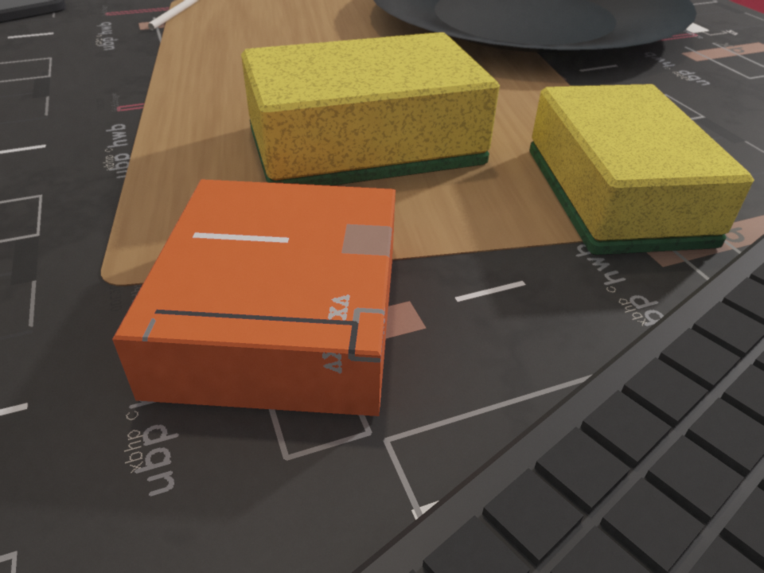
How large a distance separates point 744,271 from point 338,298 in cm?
14.3

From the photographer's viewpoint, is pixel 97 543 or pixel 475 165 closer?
pixel 97 543

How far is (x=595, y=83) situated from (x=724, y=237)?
0.543 feet

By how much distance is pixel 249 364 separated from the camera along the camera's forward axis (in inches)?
6.56

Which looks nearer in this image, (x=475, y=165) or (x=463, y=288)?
(x=463, y=288)

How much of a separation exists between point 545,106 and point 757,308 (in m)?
0.128

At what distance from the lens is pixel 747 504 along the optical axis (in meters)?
0.142

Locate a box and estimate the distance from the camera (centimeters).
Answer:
(267, 301), 17.5 centimeters

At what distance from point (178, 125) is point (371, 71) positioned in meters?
0.110

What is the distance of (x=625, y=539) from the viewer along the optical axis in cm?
13.6

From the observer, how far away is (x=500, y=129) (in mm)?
320

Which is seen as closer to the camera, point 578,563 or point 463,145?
point 578,563

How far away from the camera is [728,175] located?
0.731 feet

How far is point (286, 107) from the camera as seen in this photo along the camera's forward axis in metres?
0.245

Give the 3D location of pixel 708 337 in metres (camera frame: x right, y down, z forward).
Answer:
(0.099, 0.015, 0.186)

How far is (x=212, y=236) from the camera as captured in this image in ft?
0.649

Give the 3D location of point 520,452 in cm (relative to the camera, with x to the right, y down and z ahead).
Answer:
(3.5, 4.2, 15.5)

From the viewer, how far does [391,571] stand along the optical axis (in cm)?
13.2
